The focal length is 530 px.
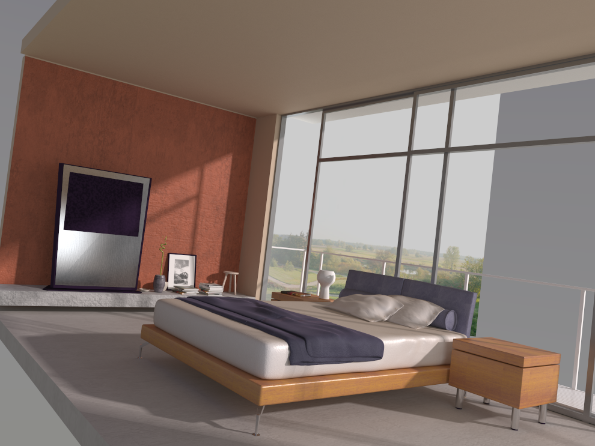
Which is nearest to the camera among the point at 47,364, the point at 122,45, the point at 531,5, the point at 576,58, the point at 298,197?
the point at 531,5

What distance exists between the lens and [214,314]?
4.28 meters

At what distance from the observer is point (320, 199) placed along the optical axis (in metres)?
25.2

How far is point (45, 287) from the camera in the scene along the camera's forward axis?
6630 millimetres

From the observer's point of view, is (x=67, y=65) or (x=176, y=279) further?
(x=176, y=279)

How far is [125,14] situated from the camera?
16.3 ft

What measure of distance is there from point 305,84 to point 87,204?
3156mm

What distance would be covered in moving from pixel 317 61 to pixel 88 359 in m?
3.71

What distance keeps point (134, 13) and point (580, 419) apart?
5302 millimetres

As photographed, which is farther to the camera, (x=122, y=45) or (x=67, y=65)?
(x=67, y=65)

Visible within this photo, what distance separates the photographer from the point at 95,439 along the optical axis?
10.2ft

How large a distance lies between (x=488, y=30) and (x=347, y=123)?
21.1 m

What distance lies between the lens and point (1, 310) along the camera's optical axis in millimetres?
6314

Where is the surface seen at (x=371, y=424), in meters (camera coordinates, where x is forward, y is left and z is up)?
(3.77, -0.52, -1.42)

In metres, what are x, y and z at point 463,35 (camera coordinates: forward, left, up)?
(4.62, -1.44, 1.62)

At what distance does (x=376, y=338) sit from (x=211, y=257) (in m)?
4.81

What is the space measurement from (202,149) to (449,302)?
15.4ft

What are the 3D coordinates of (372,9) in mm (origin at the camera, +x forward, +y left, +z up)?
(4318, -607, 1730)

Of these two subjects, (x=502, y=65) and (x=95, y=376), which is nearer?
(x=95, y=376)

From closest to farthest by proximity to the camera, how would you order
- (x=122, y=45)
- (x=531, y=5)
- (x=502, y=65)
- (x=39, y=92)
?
(x=531, y=5) < (x=502, y=65) < (x=122, y=45) < (x=39, y=92)

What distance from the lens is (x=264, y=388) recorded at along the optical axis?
3.34 metres

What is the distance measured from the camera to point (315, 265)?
2514cm

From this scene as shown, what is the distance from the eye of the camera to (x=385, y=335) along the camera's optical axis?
4.19 meters
